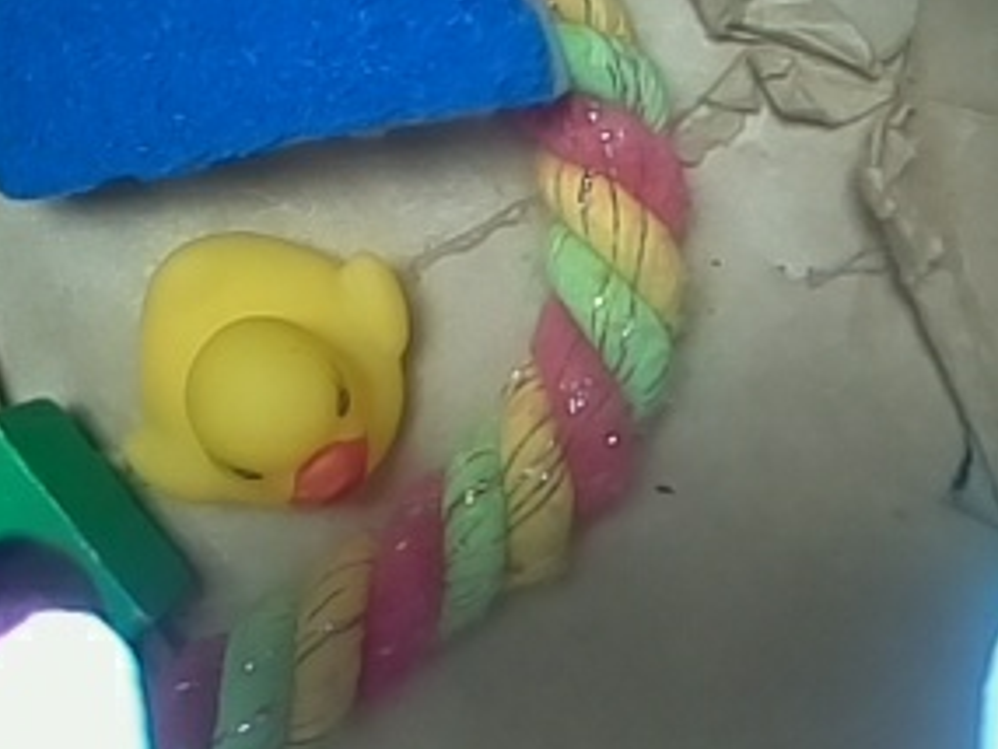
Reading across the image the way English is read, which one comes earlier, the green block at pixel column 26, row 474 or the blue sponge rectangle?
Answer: the green block
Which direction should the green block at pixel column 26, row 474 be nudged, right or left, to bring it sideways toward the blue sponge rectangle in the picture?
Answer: right
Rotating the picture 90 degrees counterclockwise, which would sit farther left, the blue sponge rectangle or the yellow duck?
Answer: the blue sponge rectangle
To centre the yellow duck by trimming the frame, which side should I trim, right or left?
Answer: right
